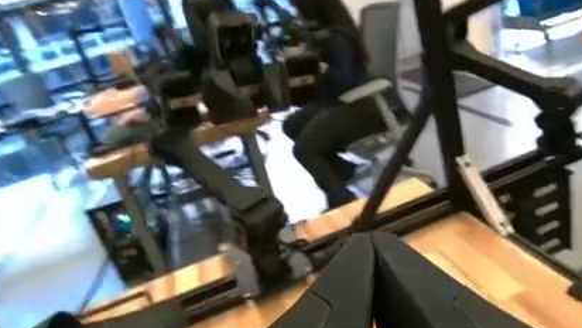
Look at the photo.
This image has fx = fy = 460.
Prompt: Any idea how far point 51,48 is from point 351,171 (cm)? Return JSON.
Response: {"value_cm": 321.8}

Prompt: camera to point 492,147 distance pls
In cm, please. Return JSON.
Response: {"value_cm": 314.7}

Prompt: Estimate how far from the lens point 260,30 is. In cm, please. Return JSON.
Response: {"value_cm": 54.9}

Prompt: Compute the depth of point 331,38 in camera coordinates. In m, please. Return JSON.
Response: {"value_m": 2.392}

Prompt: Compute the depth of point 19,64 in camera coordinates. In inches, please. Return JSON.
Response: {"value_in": 170.0}

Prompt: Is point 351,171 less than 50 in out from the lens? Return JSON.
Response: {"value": false}

